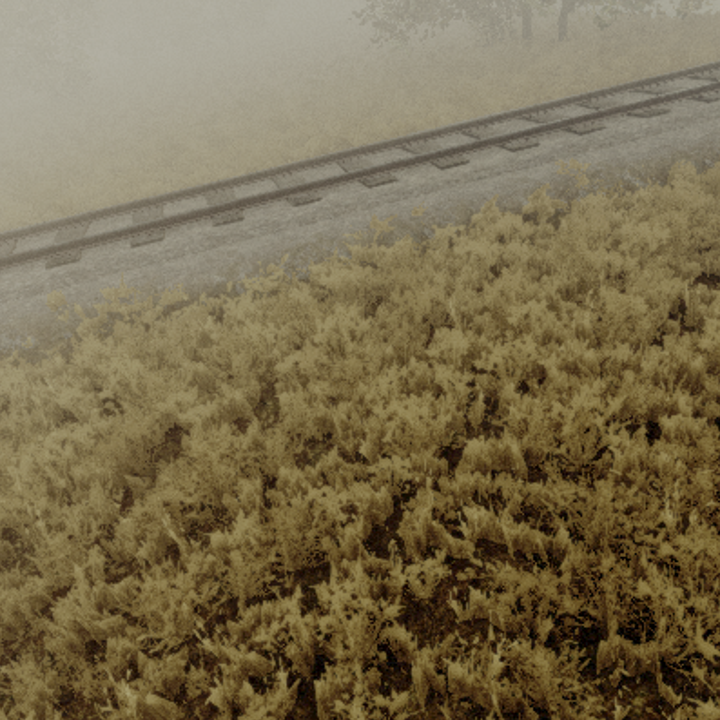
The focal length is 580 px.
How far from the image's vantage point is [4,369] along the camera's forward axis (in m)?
7.53

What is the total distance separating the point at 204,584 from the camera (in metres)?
4.25

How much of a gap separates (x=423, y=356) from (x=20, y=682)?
14.9 feet

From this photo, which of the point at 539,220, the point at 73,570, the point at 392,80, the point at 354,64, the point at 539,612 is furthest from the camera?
the point at 354,64

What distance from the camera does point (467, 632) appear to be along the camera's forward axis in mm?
4057

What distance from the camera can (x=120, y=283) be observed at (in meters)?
7.97

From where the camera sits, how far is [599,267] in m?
7.10

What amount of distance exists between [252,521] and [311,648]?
1.13m

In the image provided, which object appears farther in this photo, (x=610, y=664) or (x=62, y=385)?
(x=62, y=385)

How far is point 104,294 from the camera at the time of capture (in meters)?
8.01

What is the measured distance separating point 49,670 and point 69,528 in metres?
1.25

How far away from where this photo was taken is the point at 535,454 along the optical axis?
5084 millimetres

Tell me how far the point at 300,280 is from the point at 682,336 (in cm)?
492

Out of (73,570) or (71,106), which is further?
(71,106)

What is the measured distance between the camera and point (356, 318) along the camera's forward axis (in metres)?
6.69

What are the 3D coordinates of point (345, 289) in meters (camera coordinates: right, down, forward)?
(-0.21, -0.95, 7.63)

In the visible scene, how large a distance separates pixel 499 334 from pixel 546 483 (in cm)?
228

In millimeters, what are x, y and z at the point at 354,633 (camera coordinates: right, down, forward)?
(-46, 1690, 3686)

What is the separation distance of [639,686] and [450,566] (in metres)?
1.35

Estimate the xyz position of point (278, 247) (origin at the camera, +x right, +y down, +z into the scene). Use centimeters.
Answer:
(-128, -175, 885)

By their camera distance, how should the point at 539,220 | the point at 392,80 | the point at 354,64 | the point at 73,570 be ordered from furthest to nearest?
the point at 354,64, the point at 392,80, the point at 539,220, the point at 73,570

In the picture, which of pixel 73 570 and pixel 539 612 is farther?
pixel 73 570

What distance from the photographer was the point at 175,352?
23.3 ft
